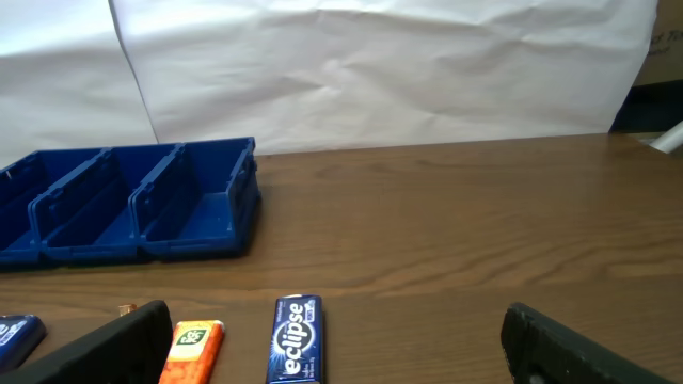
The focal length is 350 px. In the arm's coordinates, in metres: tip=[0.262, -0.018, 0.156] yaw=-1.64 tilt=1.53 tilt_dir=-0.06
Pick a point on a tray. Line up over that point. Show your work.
Tray: at (140, 203)
Spot straight below the gripper: below the picture
Offset right in the picture ≈ -0.214 m
Offset up in the picture ≈ 0.226 m
Picture right, in the arm's axes = (cos(yaw), sin(yaw)) = (cos(-1.64), sin(-1.64)) = (-0.069, -0.998)
Picture up, in the arm's axes = (-sin(yaw), cos(yaw)) = (0.998, -0.069)
Move = offset right × picture right + offset up × picture up = -0.214 × (-0.069, -0.998) + 0.226 × (0.998, -0.069) = (0.240, 0.198) m
Goal = tip + move = (0.262, -0.018) + (0.240, 0.198) = (0.502, 0.180) m
Distance to move = √(0.240² + 0.198²) = 0.311 m
Lined up to begin with (within 0.02 m)? 0.311 ≥ 0.02, so no
